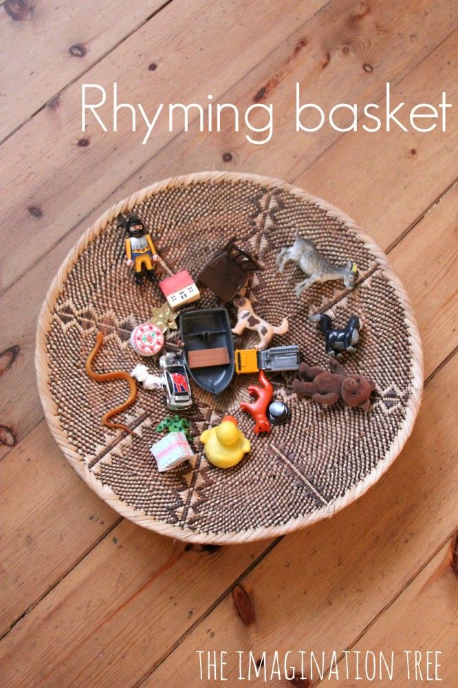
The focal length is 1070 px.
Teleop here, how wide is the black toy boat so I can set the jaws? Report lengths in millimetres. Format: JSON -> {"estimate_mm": 56}
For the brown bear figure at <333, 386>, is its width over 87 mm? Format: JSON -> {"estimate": false}
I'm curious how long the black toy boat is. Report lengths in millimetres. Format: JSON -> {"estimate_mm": 94}
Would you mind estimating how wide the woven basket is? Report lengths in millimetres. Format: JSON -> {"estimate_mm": 411}
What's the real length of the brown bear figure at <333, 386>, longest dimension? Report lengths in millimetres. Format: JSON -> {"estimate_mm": 81}
